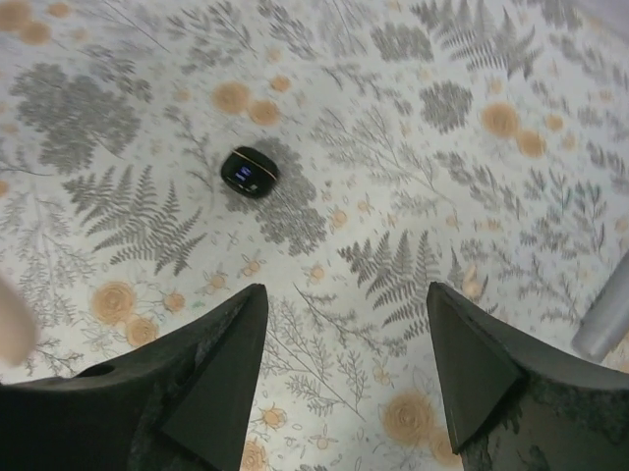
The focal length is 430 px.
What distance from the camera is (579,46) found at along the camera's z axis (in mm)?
457

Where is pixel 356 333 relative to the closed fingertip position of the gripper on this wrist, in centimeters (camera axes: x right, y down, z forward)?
(2.7, 7.0, 23.9)

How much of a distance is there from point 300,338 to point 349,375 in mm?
55

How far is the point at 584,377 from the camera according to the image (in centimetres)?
6.4

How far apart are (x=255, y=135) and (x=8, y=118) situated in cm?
26.3

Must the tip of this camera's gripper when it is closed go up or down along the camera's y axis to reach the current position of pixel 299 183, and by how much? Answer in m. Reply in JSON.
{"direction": "up", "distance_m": 0.073}

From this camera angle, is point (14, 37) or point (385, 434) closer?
point (385, 434)

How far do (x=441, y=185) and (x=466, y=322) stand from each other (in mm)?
342

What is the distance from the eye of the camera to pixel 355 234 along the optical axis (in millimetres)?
414

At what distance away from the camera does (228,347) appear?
0.104 meters

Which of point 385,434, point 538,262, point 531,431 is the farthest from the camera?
point 538,262

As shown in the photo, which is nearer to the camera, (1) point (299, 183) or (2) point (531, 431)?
(2) point (531, 431)

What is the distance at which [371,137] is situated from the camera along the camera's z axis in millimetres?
441

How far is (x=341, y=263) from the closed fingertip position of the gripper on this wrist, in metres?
0.258

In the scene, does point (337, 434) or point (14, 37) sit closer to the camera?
point (337, 434)

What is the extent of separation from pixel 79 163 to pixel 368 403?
373 millimetres

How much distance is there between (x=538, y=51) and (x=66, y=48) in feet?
1.729

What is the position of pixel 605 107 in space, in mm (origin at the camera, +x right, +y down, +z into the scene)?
(315, -139, 434)

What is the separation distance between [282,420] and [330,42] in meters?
0.395

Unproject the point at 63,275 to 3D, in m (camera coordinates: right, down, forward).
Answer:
(-0.238, 0.038, 0.421)

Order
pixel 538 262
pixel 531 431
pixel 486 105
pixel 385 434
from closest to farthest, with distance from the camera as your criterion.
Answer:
pixel 531 431, pixel 385 434, pixel 538 262, pixel 486 105

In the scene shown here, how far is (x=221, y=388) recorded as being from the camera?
0.324 ft

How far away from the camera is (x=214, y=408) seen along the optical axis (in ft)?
0.311

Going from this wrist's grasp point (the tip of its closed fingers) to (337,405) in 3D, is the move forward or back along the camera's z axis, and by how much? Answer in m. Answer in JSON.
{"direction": "forward", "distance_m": 0.223}

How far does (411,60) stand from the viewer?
0.464m

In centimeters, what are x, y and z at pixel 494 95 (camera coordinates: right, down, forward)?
(19.5, -15.2, 44.6)

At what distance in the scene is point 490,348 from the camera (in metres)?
0.084
